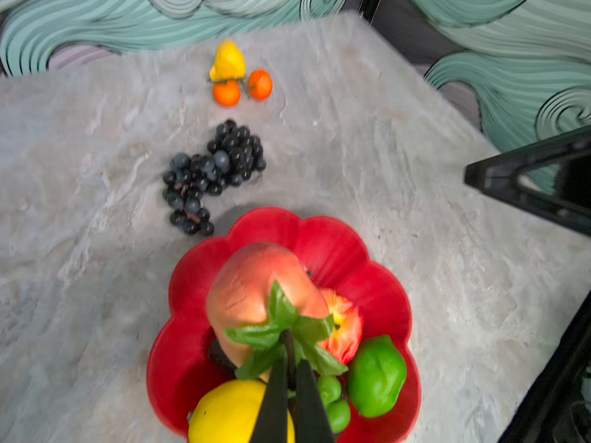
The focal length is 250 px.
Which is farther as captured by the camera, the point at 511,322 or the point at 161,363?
the point at 511,322

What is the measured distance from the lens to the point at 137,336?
0.250 metres

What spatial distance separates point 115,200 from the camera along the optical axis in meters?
0.306

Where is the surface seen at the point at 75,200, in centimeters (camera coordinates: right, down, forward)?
(-26.9, -2.4, 29.5)

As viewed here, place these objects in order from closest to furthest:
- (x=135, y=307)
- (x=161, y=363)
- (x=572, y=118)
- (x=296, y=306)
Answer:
(x=296, y=306)
(x=161, y=363)
(x=135, y=307)
(x=572, y=118)

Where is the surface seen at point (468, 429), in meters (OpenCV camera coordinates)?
(0.193, 0.218, 0.279)

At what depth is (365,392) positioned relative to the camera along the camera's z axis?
0.724ft

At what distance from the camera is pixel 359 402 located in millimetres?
222

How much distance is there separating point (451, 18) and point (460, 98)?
0.152 meters

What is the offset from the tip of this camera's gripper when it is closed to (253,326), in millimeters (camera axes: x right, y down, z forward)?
(-14, -14, 1)

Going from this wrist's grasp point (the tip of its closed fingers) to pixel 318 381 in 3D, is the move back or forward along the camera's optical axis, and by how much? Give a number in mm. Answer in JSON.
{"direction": "forward", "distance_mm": 121}

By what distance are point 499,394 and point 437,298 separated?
117 mm

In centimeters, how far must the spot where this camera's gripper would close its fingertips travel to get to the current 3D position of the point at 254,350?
1.4

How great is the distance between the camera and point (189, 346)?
23.1 centimetres

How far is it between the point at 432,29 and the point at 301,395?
74.3 cm

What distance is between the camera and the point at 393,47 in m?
0.656

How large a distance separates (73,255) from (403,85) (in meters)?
0.627

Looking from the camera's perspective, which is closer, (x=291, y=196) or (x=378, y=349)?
(x=378, y=349)

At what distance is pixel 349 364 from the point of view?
0.780 feet

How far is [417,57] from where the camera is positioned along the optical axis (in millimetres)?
621

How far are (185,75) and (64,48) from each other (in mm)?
180

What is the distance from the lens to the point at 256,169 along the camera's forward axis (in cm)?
34.6

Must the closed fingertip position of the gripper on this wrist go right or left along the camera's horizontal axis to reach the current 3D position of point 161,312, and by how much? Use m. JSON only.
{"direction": "left", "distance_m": 0.143}

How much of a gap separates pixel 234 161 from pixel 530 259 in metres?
0.474

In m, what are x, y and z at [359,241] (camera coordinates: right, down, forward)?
(0.075, 0.022, 0.292)

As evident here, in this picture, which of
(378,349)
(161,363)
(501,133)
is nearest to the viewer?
(161,363)

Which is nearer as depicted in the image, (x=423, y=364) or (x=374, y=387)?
(x=374, y=387)
